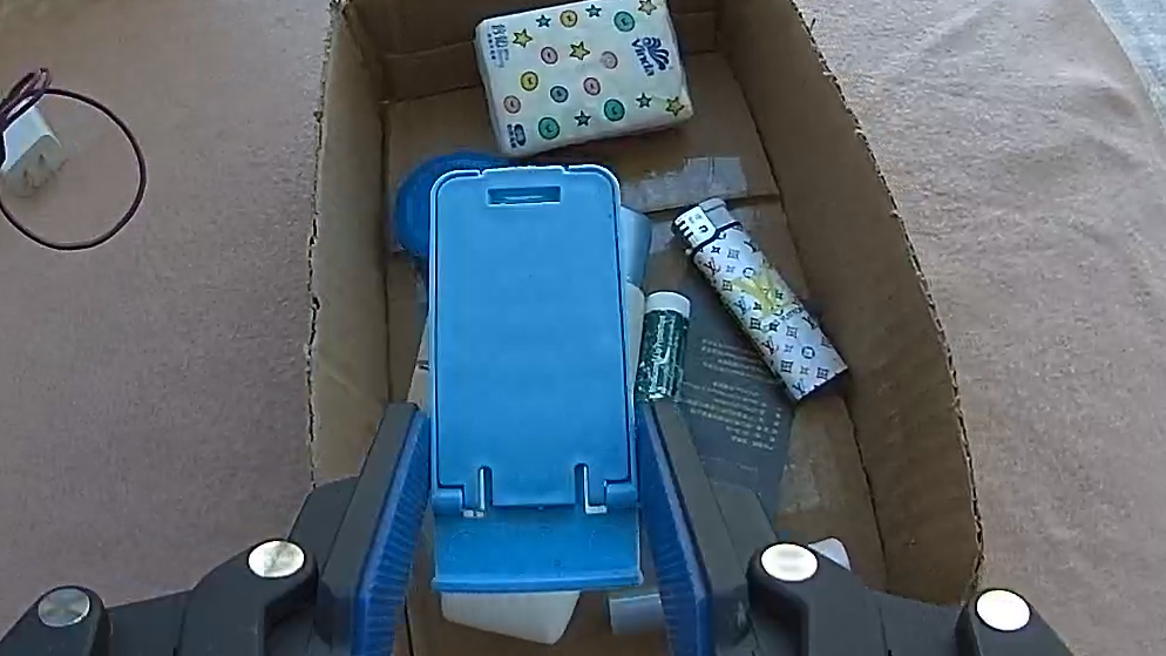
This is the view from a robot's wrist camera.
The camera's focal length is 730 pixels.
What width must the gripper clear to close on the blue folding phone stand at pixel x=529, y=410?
I'd put it at 3.4 centimeters.
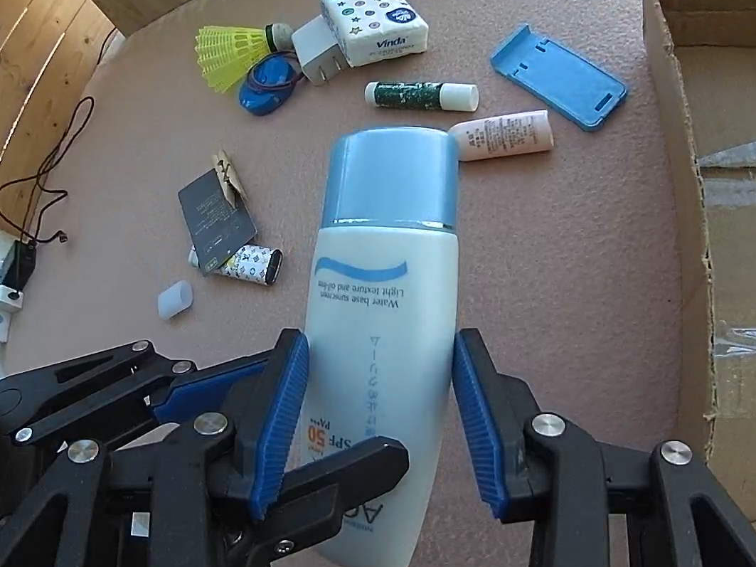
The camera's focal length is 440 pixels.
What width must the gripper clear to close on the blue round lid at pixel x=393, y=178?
I'd put it at 3.7 centimeters.
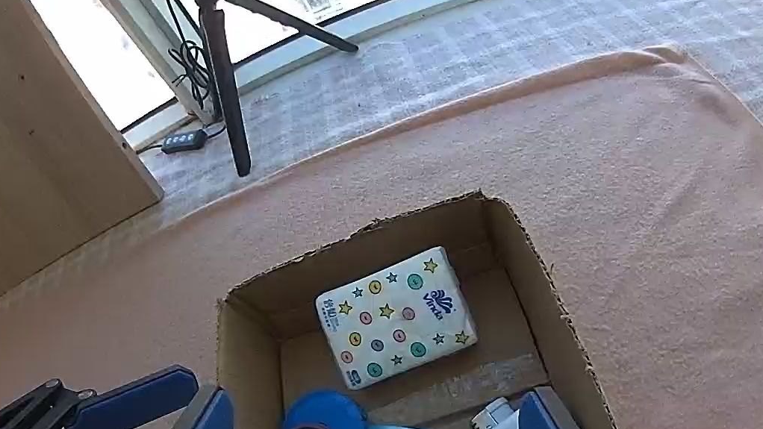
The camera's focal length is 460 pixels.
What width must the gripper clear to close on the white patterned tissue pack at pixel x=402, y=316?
I'd put it at 7.4 centimeters.
